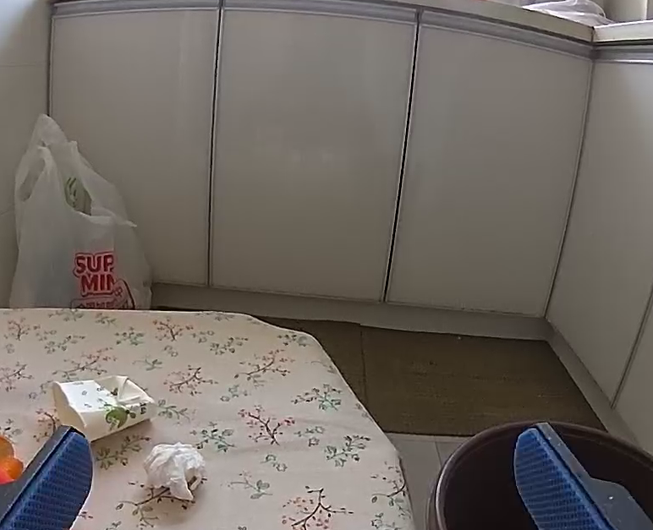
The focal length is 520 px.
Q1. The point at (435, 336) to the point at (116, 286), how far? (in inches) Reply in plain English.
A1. The point at (435, 336) and the point at (116, 286) sit about 29 in from each other.

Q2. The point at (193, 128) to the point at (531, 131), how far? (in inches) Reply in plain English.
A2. The point at (193, 128) and the point at (531, 131) sit about 29 in from each other.

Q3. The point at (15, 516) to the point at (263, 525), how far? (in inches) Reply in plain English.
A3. The point at (15, 516) and the point at (263, 525) sit about 13 in from each other.

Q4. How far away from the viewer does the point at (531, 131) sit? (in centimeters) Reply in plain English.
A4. The point at (531, 131) has a depth from the camera of 105 cm.

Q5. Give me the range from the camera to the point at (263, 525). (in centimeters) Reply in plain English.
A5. Measured from the camera, the point at (263, 525) is 36 cm away.

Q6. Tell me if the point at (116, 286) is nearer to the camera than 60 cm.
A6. no

